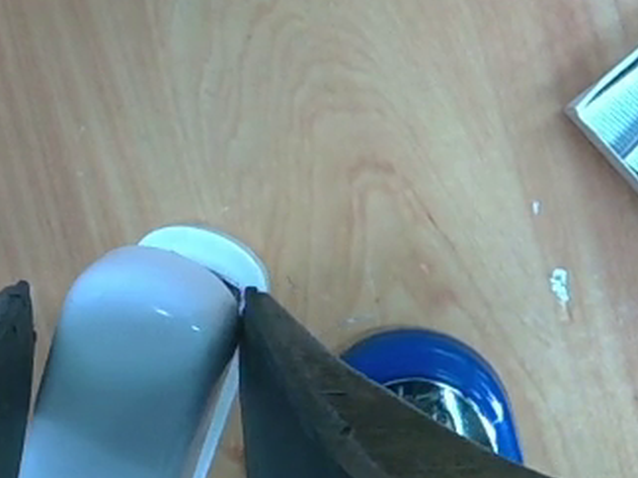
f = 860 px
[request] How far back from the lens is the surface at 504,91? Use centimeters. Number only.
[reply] 17.2
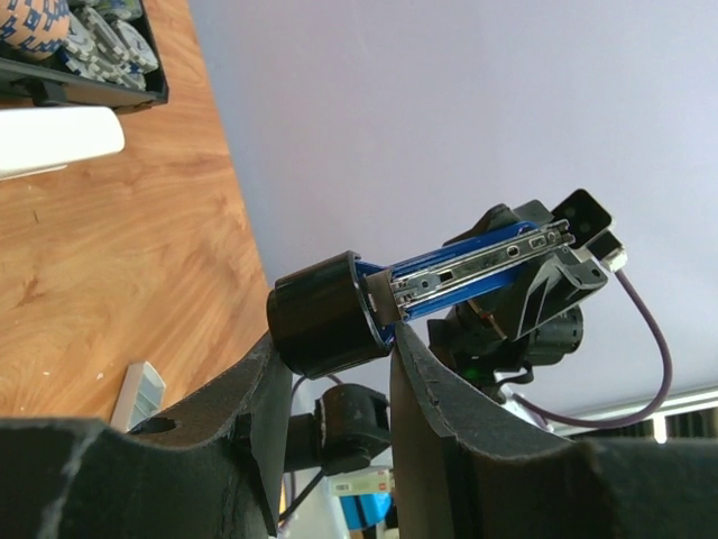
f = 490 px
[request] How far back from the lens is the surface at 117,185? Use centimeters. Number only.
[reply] 36.9
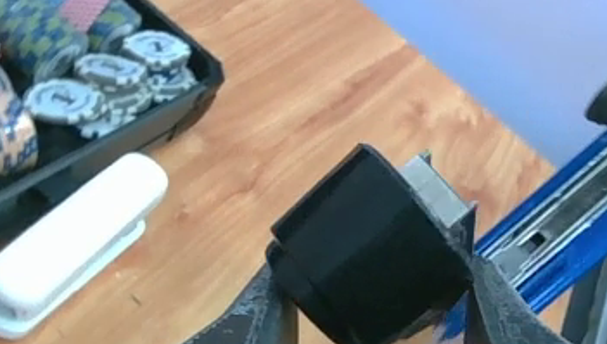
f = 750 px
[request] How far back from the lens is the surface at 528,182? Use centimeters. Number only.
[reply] 71.2
